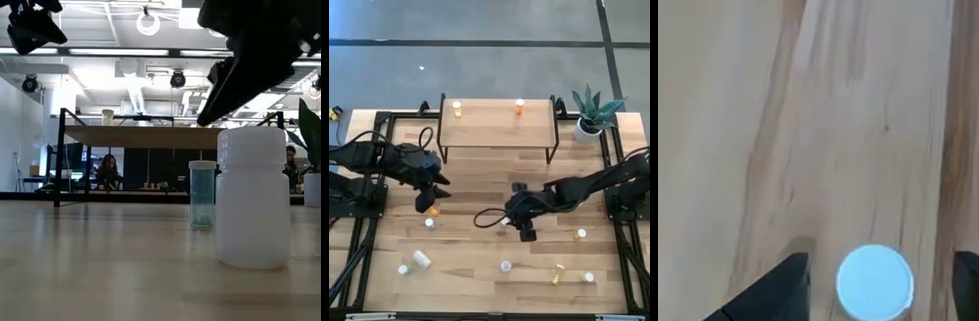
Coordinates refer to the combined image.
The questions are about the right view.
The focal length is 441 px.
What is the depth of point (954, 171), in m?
0.226
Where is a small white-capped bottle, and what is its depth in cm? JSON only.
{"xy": [875, 283], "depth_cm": 14.7}
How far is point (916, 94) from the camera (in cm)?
24.0
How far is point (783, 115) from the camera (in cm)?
23.2
